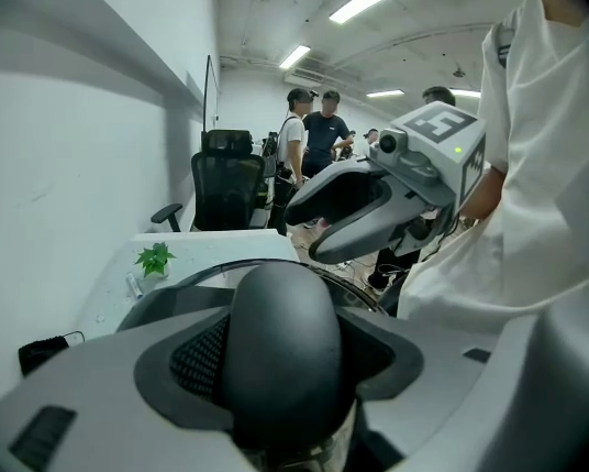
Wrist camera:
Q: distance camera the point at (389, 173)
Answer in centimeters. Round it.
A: Approximately 14 cm.
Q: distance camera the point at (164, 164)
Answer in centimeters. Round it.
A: Approximately 92 cm.
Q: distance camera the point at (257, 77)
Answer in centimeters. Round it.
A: Approximately 326 cm.
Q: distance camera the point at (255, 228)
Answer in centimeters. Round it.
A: Approximately 76 cm.
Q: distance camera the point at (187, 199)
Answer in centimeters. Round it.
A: Approximately 157 cm.
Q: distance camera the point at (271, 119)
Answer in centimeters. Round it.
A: Approximately 374 cm.
